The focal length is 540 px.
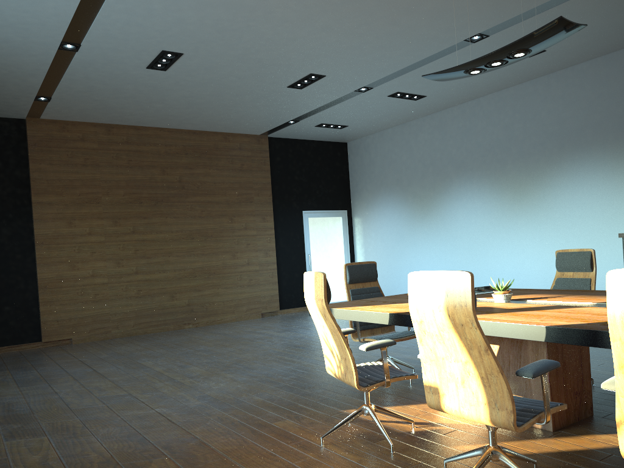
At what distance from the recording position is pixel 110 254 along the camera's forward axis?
930 cm

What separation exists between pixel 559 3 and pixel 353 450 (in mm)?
5159

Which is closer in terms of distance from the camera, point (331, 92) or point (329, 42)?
point (329, 42)

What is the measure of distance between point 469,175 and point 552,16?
371cm

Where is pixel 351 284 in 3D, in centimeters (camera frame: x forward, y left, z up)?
(534, -39, -25)

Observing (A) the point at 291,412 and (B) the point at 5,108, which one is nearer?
(A) the point at 291,412

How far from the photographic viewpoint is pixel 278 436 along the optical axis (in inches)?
146

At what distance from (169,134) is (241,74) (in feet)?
10.4

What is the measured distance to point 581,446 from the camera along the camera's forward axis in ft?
10.5

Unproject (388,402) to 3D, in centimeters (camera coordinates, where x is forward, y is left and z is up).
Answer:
(435, -62, -116)

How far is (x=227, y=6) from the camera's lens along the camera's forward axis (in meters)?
5.30

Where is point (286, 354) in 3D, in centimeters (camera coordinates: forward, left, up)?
(671, 31, -119)

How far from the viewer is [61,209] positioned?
8.89 m

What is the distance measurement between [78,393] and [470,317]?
4.39m

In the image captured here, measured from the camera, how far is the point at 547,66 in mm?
7806

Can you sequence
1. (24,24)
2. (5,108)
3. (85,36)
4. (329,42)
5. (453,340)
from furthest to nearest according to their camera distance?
(5,108) > (329,42) > (85,36) > (24,24) > (453,340)

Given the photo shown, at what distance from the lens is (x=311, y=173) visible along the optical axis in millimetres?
11785

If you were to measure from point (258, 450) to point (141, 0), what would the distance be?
4.18m

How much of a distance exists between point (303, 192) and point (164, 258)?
3397 mm

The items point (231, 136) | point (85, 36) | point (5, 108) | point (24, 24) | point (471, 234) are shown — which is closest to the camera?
point (24, 24)

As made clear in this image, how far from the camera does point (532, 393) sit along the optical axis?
11.7 ft

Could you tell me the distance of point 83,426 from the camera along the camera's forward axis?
13.9 feet

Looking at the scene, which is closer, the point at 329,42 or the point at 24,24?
the point at 24,24
